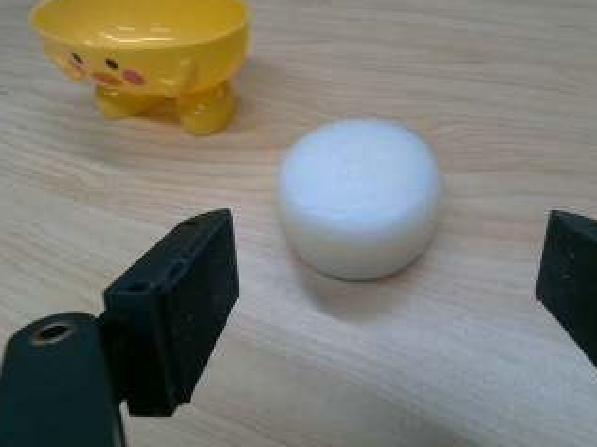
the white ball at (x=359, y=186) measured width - 6 cm
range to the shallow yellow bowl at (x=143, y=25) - 25 cm
